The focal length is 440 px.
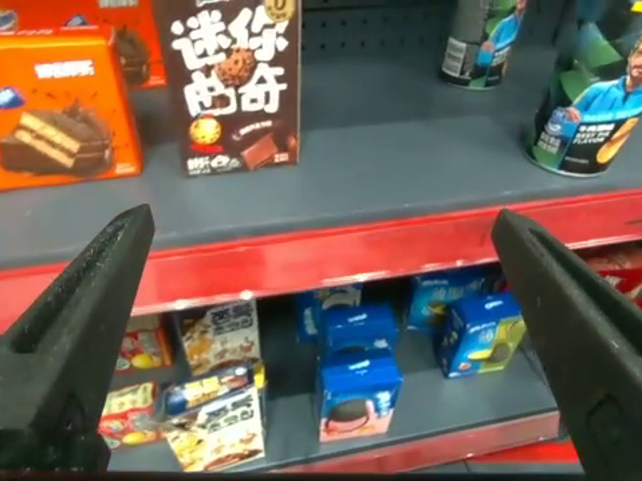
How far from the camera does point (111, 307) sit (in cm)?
9.0

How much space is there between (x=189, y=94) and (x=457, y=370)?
1.909 feet

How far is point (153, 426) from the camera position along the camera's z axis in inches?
22.40

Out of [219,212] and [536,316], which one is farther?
[219,212]

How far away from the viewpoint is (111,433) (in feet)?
1.804

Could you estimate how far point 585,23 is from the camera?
0.315m

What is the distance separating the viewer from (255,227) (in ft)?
0.980

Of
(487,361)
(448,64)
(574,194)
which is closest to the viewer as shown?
(574,194)

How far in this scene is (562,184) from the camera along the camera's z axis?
1.173 ft

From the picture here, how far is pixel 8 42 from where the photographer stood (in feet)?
0.848

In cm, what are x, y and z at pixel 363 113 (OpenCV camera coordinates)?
(4.1, -12.3, 43.5)

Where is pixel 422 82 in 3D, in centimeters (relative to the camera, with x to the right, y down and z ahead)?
(11.1, -17.3, 49.5)

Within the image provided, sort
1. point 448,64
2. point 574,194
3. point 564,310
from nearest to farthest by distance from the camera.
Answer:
1. point 564,310
2. point 574,194
3. point 448,64

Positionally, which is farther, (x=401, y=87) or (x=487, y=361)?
(x=487, y=361)

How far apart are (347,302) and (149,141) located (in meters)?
0.421

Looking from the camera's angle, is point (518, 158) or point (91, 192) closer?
point (91, 192)

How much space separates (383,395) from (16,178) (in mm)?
467

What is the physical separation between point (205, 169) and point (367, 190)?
12.5 centimetres

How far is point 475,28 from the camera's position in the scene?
44.5 cm

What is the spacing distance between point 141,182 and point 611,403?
0.322 meters

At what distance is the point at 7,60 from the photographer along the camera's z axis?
260mm

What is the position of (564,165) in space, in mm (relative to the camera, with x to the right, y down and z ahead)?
(193, -59, 364)

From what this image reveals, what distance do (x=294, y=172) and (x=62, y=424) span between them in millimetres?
297
